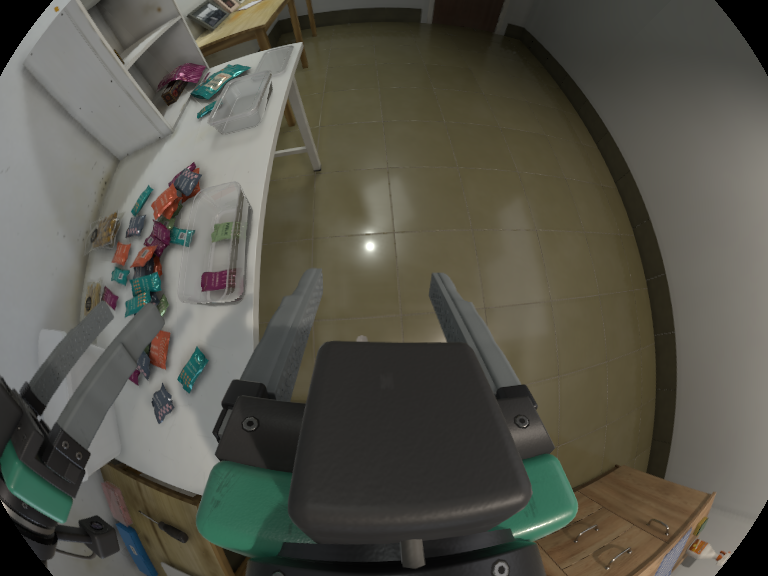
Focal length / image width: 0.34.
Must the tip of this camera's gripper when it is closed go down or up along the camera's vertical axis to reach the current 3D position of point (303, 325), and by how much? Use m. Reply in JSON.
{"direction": "down", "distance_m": 0.021}

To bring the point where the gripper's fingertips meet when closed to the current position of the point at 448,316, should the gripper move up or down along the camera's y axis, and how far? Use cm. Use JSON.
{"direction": "down", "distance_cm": 1.8}

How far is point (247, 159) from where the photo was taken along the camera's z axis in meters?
0.504

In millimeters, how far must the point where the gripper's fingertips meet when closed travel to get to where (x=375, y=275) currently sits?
1056

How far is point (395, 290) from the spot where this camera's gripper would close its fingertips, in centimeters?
104.1

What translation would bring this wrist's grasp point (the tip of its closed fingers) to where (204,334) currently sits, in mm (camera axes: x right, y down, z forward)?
(-337, 92, 249)

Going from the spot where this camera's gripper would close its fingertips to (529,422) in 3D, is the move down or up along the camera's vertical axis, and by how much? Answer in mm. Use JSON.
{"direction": "down", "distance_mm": 39}

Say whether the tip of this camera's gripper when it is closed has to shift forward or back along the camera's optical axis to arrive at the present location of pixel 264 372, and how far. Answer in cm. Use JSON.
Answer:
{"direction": "back", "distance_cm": 8.9}

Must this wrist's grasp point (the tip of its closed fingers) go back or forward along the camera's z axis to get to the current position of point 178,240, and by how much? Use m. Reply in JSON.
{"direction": "forward", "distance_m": 0.276}

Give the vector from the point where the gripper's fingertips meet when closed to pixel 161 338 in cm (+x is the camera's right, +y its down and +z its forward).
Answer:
(-45.2, 10.7, 23.2)

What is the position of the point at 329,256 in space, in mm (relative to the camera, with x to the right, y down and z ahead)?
(-261, -151, 1241)

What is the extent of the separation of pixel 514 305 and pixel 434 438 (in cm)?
133.1

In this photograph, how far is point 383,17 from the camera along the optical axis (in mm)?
1809

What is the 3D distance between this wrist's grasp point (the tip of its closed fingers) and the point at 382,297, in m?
1.032

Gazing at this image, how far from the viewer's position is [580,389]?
1.095 meters

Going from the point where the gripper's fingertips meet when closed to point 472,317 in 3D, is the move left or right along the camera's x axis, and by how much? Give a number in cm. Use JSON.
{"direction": "right", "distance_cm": 4.6}

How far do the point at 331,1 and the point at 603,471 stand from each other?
4.621 metres

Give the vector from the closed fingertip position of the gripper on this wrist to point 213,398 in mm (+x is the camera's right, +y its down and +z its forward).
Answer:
(-313, 210, 223)

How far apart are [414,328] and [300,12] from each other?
10.923 feet

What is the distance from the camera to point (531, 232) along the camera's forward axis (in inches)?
50.64
